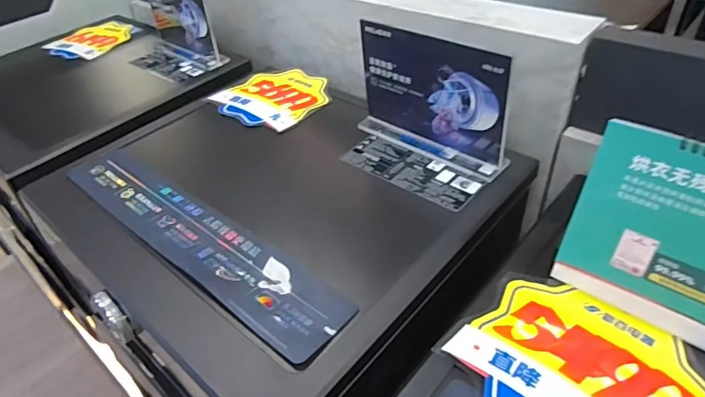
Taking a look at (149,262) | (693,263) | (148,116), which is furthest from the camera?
(148,116)

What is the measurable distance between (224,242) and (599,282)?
1.405 feet

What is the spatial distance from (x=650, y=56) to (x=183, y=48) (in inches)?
36.90

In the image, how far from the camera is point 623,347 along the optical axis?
0.460 m

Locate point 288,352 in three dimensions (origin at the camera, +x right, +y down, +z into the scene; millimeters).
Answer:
(-64, 152, 471)

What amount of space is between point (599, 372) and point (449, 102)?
0.372 m

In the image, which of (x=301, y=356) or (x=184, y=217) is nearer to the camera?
(x=301, y=356)

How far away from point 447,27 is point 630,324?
0.473m

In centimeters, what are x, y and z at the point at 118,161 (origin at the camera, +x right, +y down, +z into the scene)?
(-38.2, -6.1, 76.0)

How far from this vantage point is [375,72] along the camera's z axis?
2.354ft

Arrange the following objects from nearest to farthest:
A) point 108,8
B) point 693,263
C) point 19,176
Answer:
point 693,263
point 19,176
point 108,8

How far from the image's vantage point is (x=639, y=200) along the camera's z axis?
437 mm

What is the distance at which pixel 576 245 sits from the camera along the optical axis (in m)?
0.481

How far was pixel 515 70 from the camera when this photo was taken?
2.298 ft

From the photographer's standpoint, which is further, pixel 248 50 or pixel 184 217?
pixel 248 50

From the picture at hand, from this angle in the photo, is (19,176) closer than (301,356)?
No

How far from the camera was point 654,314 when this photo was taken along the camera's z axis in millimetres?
464

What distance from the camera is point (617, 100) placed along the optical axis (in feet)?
2.170

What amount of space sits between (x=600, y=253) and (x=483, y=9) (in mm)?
462

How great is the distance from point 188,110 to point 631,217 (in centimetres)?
73.1

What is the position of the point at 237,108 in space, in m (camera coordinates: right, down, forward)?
(-0.209, -0.163, 0.853)

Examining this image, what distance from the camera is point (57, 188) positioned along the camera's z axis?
70.4 centimetres

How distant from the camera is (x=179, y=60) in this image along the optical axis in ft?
3.449
